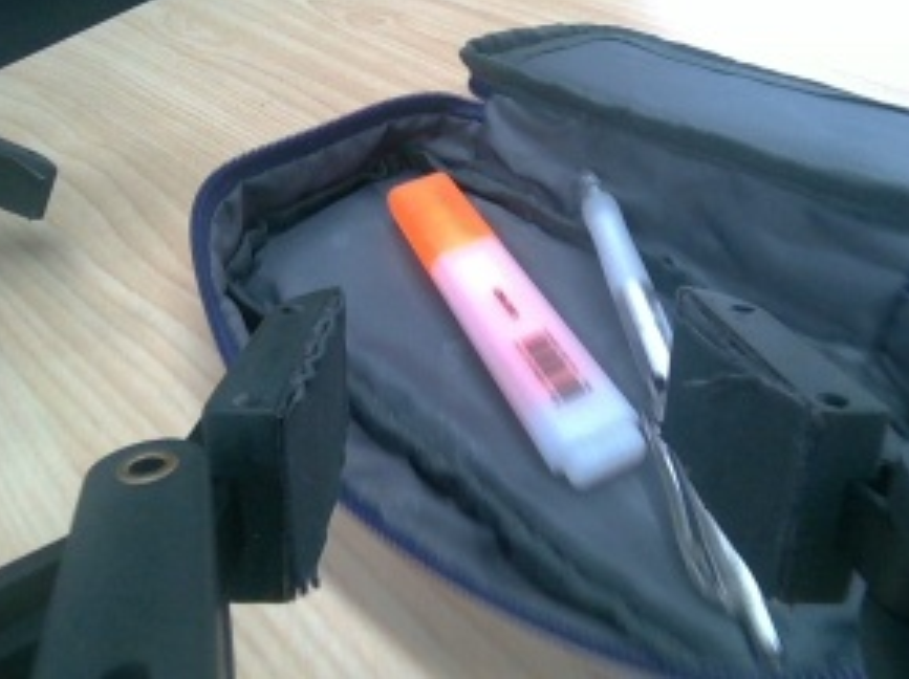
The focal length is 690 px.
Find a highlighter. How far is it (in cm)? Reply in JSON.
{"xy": [577, 413], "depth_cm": 16.9}
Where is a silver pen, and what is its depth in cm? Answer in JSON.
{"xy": [718, 570], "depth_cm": 14.8}
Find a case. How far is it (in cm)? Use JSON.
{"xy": [828, 205], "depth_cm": 18.2}
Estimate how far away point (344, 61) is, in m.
0.353
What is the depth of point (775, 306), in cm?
19.8
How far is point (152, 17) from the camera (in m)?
0.427
